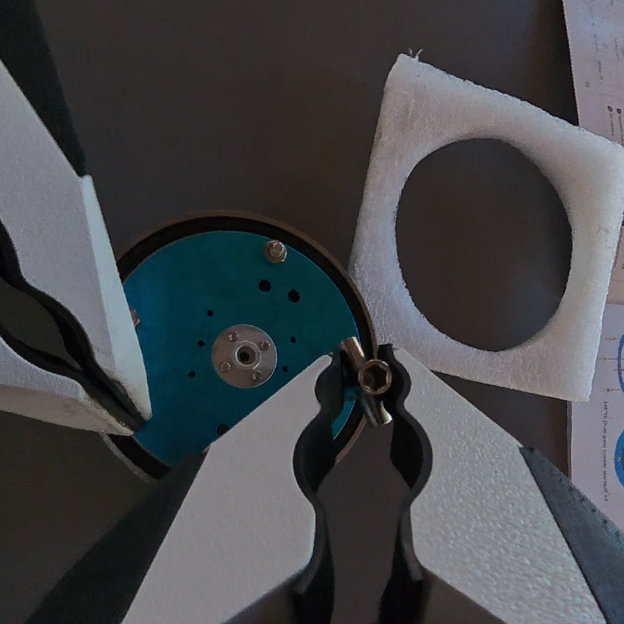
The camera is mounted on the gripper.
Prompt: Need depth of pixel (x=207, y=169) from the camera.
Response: Approximately 19.4 centimetres.

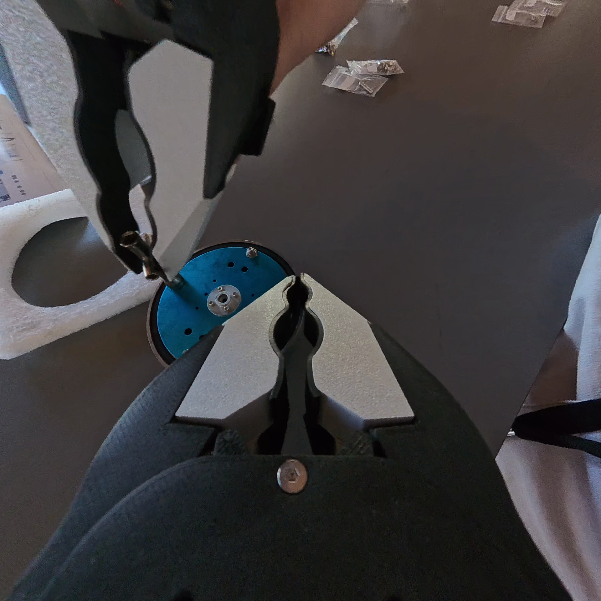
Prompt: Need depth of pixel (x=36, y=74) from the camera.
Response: Approximately 7.9 centimetres.

